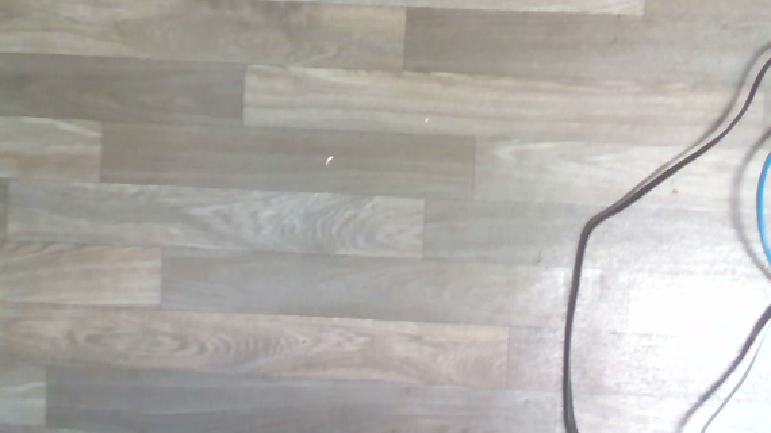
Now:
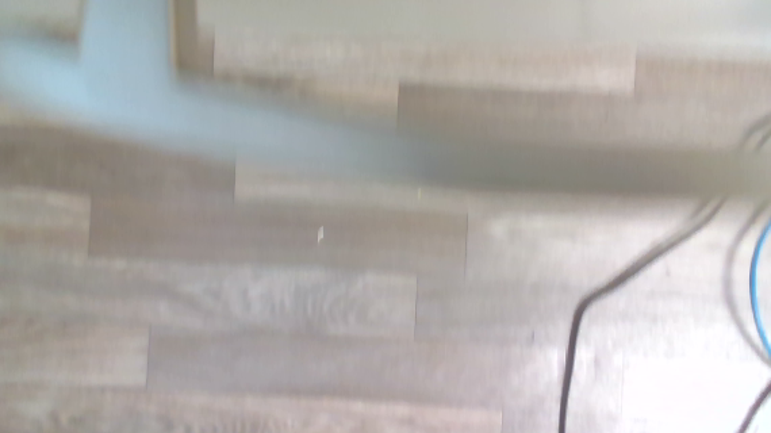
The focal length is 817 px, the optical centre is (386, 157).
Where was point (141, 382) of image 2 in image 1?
[155, 301]
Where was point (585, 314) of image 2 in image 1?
[591, 234]
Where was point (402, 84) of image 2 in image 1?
[409, 7]
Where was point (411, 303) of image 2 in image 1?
[419, 225]
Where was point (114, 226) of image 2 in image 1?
[125, 151]
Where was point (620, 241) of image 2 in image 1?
[627, 162]
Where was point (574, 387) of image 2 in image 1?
[579, 305]
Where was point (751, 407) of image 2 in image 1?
[755, 324]
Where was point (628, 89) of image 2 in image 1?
[638, 10]
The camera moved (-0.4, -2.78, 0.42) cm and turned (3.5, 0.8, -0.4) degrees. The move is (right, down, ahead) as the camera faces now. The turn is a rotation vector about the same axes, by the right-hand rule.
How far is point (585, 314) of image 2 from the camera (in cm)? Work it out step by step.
Same point in image 1: (591, 234)
Lens distortion: small
Without the rotation = (591, 234) rotated by (-3.5, -0.8, 0.4) degrees = (580, 286)
Parallax in y = 286 - 314 = -28 px
Pixels from centre = 286 - 157 = 129 px
Depth = (focal length × move down - pixels from centre × move ahead) / parallax = (817 × (-2.78) - 129 × 0.42) / (-28) = (-2271.26 - 54.18) / (-28) = -2325.44 / (-28) = 83.1 cm
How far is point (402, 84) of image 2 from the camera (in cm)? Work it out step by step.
Same point in image 1: (409, 7)
Lens distortion: small
Without the rotation = (409, 7) rotated by (-3.5, -0.8, 0.4) degrees = (398, 58)
Parallax in y = 58 - 84 = -26 px
Pixels from centre = 58 - 157 = -99 px
Depth = (focal length × move down - pixels from centre × move ahead) / parallax = (817 × (-2.78) - (-99) × 0.42) / (-26) = (-2271.26 - (-41.58)) / (-26) = -2229.68 / (-26) = 85.8 cm
